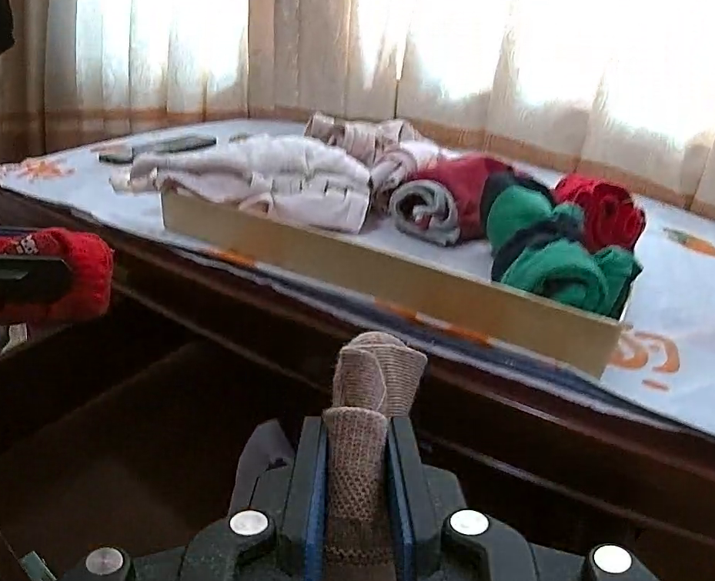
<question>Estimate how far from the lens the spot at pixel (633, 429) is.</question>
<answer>I'd say 0.166 m.</answer>
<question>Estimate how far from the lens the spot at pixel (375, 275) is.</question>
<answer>I'd say 0.236 m.</answer>
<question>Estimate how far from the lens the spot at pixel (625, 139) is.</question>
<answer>I'd say 0.600 m.</answer>
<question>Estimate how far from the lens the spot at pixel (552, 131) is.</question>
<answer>I'd say 0.662 m.</answer>
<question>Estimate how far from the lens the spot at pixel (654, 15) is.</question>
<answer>I'd say 0.513 m.</answer>
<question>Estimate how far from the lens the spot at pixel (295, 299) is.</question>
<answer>I'd say 0.241 m.</answer>
